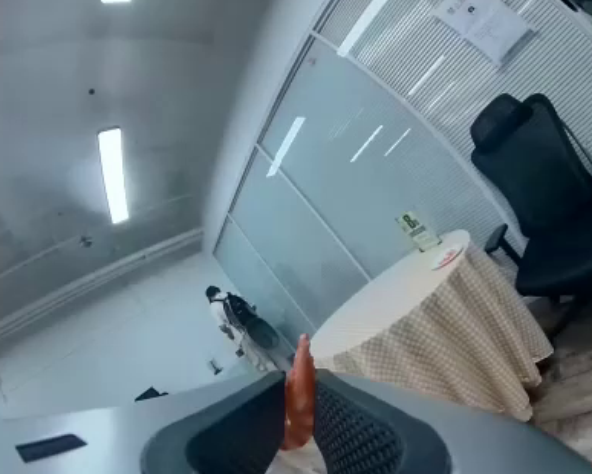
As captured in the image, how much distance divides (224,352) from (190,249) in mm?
1811

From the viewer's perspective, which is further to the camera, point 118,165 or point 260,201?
point 260,201

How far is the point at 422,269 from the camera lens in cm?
93.9

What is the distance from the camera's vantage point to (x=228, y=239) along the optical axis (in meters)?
3.228

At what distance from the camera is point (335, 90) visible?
1537mm

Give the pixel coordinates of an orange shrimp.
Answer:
(299,389)

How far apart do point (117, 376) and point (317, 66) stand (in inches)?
163.02

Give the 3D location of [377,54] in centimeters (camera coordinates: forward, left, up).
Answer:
(125.2, -51.3, 118.7)

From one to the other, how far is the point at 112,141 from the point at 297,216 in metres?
1.785

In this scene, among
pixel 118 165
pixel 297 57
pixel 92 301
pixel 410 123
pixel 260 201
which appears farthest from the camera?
pixel 92 301

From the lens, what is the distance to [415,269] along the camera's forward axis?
40.55 inches

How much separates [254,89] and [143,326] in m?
3.350

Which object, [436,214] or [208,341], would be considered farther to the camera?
[208,341]

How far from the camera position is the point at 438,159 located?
4.145 feet

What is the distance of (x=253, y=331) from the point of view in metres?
2.684

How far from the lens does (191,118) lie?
8.631ft

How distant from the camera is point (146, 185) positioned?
2932 millimetres

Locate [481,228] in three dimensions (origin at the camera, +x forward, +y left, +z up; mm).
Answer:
(1201, -1136, 72)
